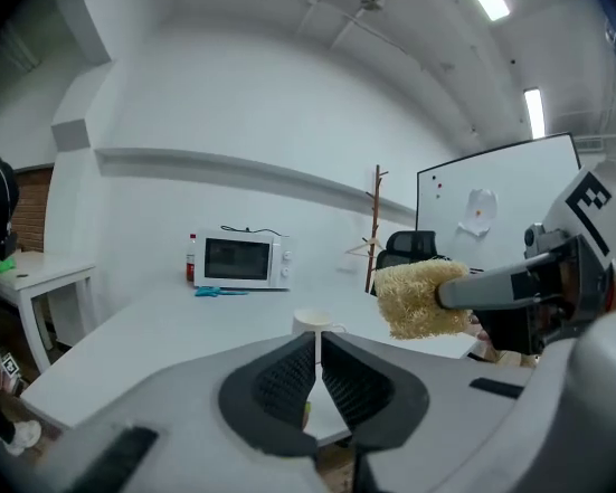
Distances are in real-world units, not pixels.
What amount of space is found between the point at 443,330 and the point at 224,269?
713 mm

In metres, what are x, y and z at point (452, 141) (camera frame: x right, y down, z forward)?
(2.452, -1.835, 2.056)

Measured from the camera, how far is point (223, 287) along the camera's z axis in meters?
0.665

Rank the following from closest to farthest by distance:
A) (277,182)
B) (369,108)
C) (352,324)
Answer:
1. (352,324)
2. (277,182)
3. (369,108)

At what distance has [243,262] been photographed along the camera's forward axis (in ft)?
2.240

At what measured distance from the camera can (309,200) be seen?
4.257 feet

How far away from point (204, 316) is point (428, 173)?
165.9 cm

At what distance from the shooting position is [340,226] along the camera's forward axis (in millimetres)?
1417

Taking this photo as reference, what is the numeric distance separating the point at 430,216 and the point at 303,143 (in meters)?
1.103

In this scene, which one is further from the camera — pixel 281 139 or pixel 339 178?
pixel 339 178

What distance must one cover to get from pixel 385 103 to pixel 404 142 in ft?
1.610

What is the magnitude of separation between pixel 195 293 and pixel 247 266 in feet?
0.773

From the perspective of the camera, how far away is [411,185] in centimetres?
158.3

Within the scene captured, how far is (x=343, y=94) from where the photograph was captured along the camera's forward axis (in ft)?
3.992

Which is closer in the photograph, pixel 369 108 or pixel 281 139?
pixel 281 139

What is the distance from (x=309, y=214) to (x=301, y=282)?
575mm

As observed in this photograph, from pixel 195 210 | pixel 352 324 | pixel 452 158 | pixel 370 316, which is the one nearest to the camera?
pixel 352 324

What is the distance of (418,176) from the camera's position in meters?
1.232

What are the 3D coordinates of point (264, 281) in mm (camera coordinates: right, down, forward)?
(-191, 151, 717)

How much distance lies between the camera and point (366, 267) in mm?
1564

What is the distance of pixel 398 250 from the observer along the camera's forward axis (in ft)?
3.294

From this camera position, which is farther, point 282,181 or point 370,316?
point 282,181

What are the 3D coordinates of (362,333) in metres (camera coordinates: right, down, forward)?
(0.151, 0.244, 0.423)
